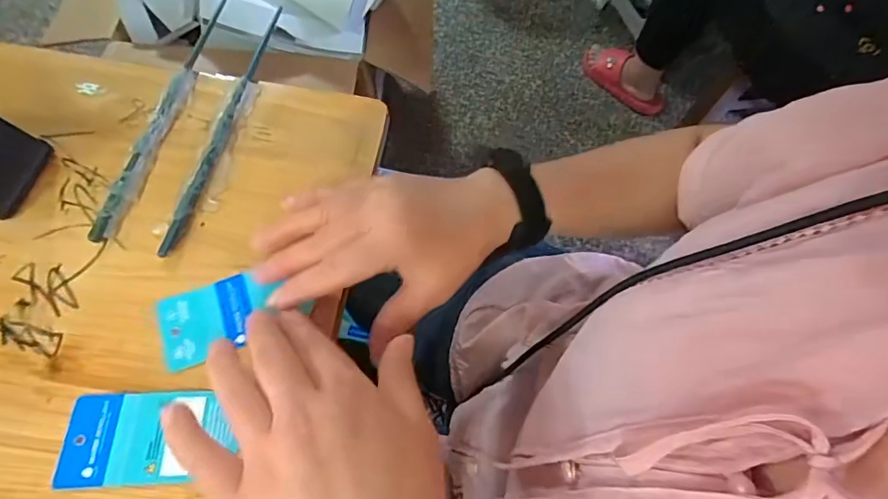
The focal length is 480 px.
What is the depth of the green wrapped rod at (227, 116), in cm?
36.6
